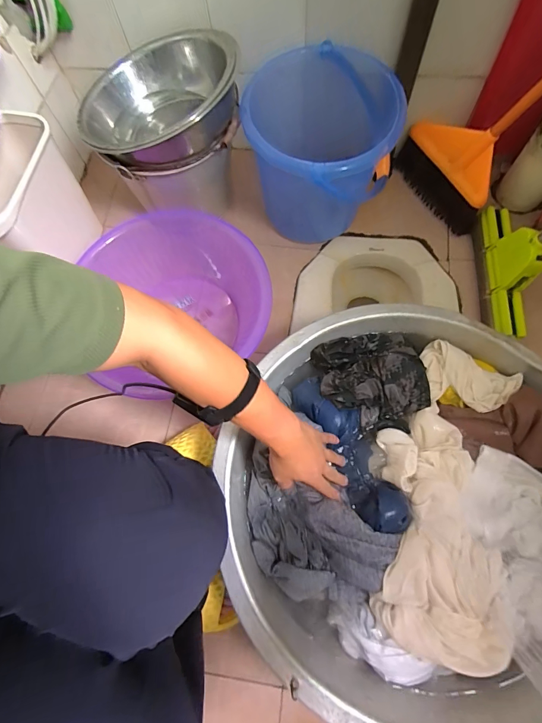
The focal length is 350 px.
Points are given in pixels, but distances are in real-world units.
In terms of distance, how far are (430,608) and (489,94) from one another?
103.7 cm

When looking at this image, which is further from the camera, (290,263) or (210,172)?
(290,263)

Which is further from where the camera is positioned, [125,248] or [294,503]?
[125,248]

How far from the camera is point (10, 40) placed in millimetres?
702

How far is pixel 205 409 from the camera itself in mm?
397

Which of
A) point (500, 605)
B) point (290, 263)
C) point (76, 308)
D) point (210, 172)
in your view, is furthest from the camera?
point (290, 263)

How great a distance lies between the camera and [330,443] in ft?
1.93

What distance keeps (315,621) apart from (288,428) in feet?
1.20

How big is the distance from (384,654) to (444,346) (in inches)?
19.92

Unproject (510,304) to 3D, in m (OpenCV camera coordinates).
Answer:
(0.520, -0.123, 0.753)

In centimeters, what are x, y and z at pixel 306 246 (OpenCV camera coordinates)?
(9.4, -30.5, 92.0)

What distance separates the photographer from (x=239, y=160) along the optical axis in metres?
1.03

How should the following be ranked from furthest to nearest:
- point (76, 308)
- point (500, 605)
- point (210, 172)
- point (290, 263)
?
point (290, 263) → point (210, 172) → point (500, 605) → point (76, 308)

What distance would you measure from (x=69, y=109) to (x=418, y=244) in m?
0.92

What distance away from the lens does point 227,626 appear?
1.981ft

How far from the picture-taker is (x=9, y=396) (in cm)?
75.5

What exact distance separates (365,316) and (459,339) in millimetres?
181

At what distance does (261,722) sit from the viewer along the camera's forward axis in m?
0.57

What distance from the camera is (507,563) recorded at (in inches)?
20.76

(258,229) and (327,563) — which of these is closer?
(327,563)

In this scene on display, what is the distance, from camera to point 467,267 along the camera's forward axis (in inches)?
33.91

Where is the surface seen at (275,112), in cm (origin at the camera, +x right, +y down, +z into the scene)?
(1.0, -57.2, 79.6)

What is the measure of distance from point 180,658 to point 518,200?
1086mm
